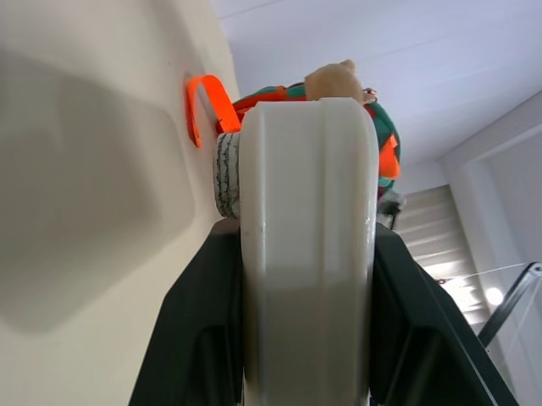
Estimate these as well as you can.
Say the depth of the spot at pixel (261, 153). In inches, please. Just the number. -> 2.6
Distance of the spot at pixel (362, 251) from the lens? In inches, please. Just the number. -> 2.5
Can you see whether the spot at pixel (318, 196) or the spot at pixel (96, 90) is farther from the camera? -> spot at pixel (96, 90)
